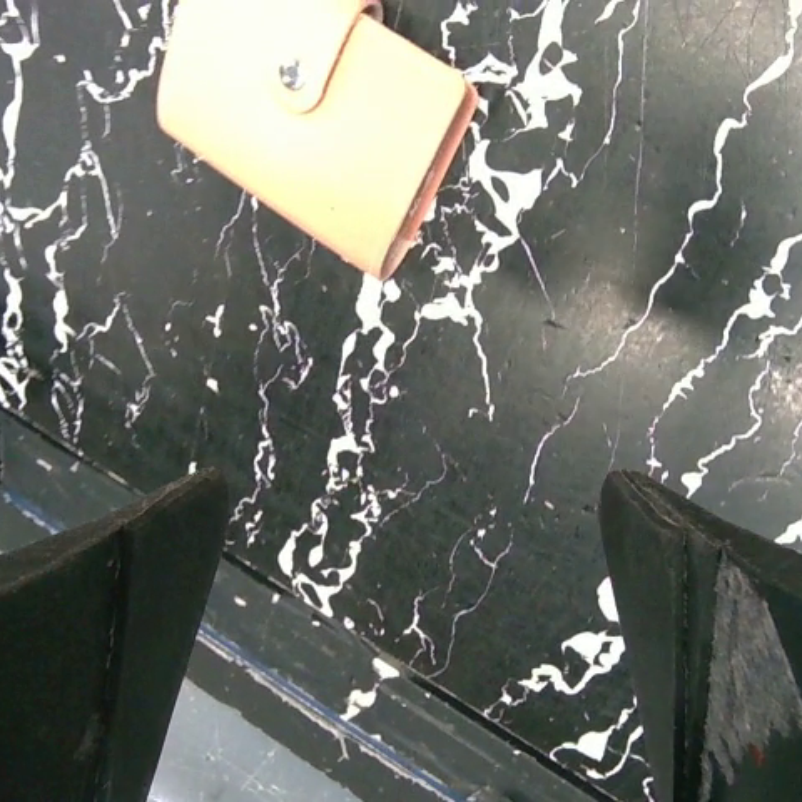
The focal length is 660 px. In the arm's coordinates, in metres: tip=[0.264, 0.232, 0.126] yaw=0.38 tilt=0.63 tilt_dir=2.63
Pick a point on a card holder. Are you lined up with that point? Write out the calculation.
Card holder: pixel (301, 99)
Where the gripper would land if lowered vertically: (546, 346)
Error right in the picture ≈ -0.080 m
Error up in the picture ≈ 0.083 m
Picture right, in the arm's axes = (cos(yaw), sin(yaw)) = (cos(0.38), sin(0.38)) = (0.929, 0.371)
Picture up, in the arm's axes = (-sin(yaw), cos(yaw)) = (-0.371, 0.929)
Move = error right × picture right + error up × picture up = -0.080 × (0.929, 0.371) + 0.083 × (-0.371, 0.929) = (-0.105, 0.047) m
New position = tip + move = (0.264, 0.232) + (-0.105, 0.047) = (0.159, 0.279) m
Length of the move = √((-0.105)² + 0.047²) = 0.115 m
Lined up (within 0.02 m)? 0.115 ≥ 0.02, so no
